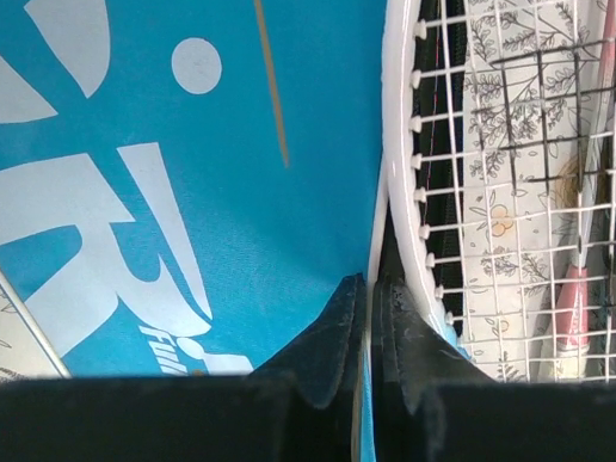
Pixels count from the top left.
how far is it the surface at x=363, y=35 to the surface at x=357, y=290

8 centimeters

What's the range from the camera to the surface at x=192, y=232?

20 centimeters

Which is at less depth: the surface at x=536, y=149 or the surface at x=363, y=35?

The surface at x=363, y=35

